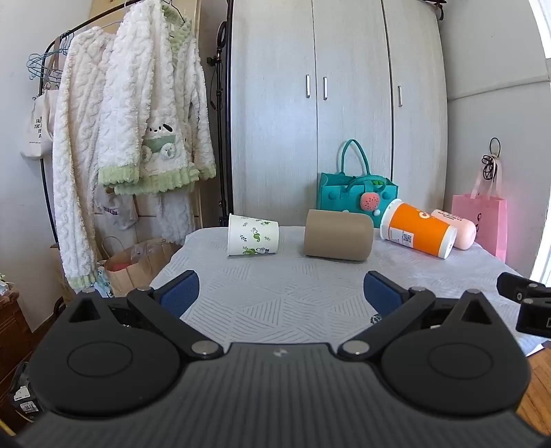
[request] hey, quick one: if someone slid the brown paper bag seen at (138,274) over to the tan cup seen at (343,235), would it be getting closer to the camera or farther from it?
[reply] closer
[request] Look at the teal bag seen at (339,192): is the brown paper bag seen at (138,274) to its left or its right in the photo?
[reply] left
[request] The teal bag seen at (339,192) is the target. Does the tan cup seen at (343,235) need to go farther from the camera or closer to it to reach it? Answer with one word.
[reply] farther
[request] Does the wardrobe seen at (322,73) lie closer to the camera than the tan cup seen at (343,235), or farther from it?
[reply] farther
[request] Is the tan cup seen at (343,235) thinner than 3 cm across?
[reply] no
[request] Taking the tan cup seen at (343,235) as the reference point, is the brown paper bag seen at (138,274) to the right or to the left in the picture?
[reply] left
